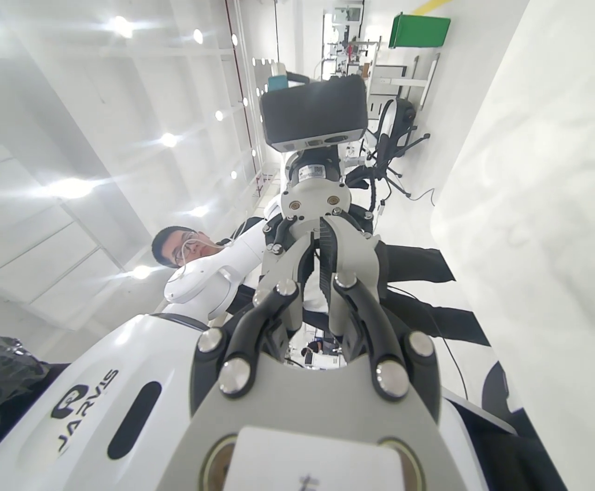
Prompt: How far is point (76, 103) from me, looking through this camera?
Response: about 304.4 centimeters

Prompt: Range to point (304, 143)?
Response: about 14.1 centimeters

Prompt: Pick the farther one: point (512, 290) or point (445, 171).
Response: point (445, 171)

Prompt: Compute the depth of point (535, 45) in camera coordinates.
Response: about 28.8 centimeters

